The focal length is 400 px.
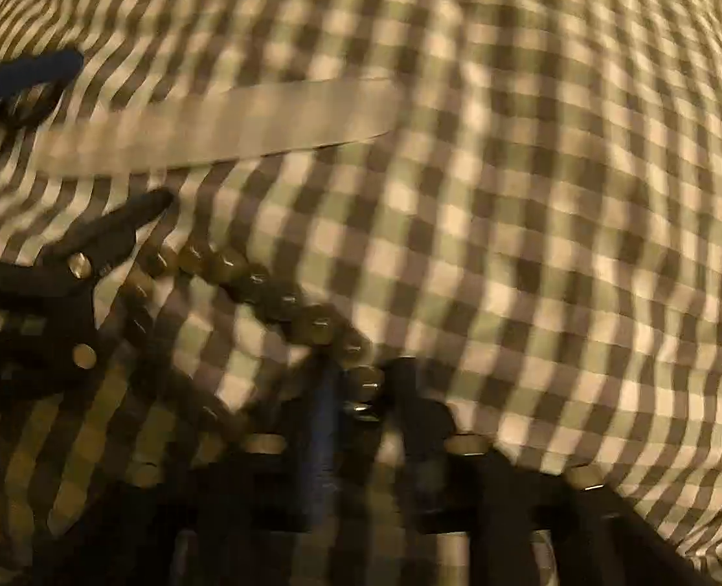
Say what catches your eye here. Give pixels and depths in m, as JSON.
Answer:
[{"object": "checked cloth", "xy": [558, 154], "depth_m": 0.115}]

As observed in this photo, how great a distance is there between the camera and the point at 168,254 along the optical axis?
0.369 ft

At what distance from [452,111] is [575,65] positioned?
56 mm

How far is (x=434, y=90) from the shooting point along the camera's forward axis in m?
0.116

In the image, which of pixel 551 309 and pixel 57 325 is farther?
pixel 551 309

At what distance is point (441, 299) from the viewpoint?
0.362 feet

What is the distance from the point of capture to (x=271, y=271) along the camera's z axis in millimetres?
113

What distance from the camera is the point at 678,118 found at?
0.112m

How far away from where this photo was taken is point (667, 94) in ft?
0.373

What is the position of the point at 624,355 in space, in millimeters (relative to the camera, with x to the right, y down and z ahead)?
(85, 22, 108)

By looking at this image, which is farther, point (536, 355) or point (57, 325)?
point (536, 355)

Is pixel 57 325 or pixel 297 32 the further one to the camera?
pixel 297 32

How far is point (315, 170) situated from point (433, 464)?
0.292 feet

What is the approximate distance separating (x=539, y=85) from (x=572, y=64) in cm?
2.0

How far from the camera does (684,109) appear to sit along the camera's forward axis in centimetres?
11.2

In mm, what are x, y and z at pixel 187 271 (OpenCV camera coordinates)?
(-52, -6, 112)

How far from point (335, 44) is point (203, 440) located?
0.443 feet

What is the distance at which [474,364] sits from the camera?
0.356 feet
